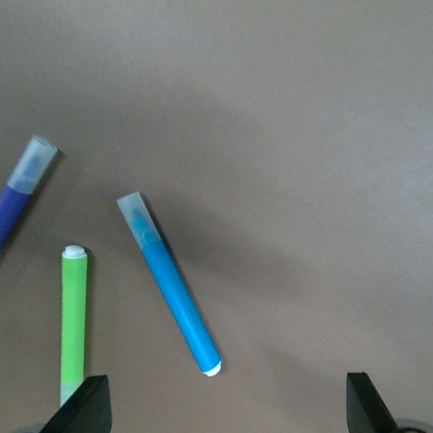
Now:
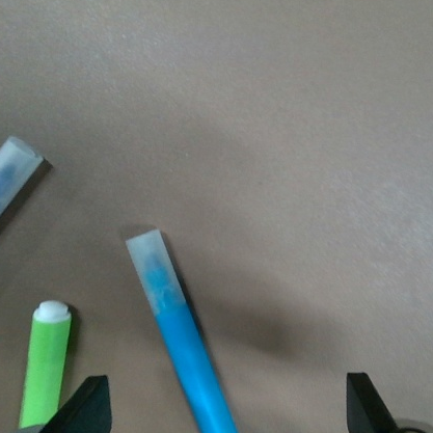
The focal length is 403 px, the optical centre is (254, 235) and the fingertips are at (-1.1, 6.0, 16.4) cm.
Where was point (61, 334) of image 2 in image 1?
[82, 267]
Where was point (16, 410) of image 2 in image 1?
[59, 323]
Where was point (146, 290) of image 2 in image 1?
[133, 232]
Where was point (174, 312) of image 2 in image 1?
[154, 247]
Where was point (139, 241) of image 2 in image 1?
[125, 200]
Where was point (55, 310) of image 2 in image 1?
[76, 251]
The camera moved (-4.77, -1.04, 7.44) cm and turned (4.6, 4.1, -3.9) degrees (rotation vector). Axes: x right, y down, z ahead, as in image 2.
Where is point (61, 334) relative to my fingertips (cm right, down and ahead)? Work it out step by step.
In image 1: (82, 267)
Lens distortion: small
Corrected for the turn = (82, 267) rotated by (-4.6, -4.1, 3.9) degrees = (42, 288)
Shift in y = 288 - 334 = -46 px
Pixels from centre = 288 - 235 = 53 px
Depth = (focal length * move down - pixels from centre * move ahead) / shift = (403 * (-1.04) - 53 * 7.44) / (-46) = (-419.12 - 394.32) / (-46) = -813.44 / (-46) = 17.7 cm
Right of the camera = (x - centre x) * depth / focal length = (61 - 254) * 17.7 / 403 = -8.5 cm
Down from the camera = (y - centre y) * depth / focal length = (334 - 235) * 17.7 / 403 = 4.3 cm
From the fingertips = (right, down, depth) - fingertips = (-8.5, 4.3, 17.7) - (-1.1, 6.0, 16.4) = (-7.4, -1.7, 1.3) cm
Would the fingertips close on that exact spot? no
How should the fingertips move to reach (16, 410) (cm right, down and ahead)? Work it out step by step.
In image 1: (59, 323)
Lens distortion: small
Corrected for the turn = (59, 323) rotated by (-4.6, -4.1, 3.9) degrees = (10, 346)
Shift in y = 346 - 410 = -64 px
Pixels from centre = 346 - 235 = 111 px
Depth = (focal length * move down - pixels from centre * move ahead) / shift = (403 * (-1.04) - 111 * 7.44) / (-64) = (-419.12 - 825.84) / (-64) = -1244.96 / (-64) = 19.5 cm
Right of the camera: about -11.7 cm
Down from the camera: about 8.6 cm
From the fingertips = (right, down, depth) - fingertips = (-11.7, 8.6, 19.5) - (-1.1, 6.0, 16.4) = (-10.6, 2.6, 3.1) cm
Would the fingertips close on that exact spot? no
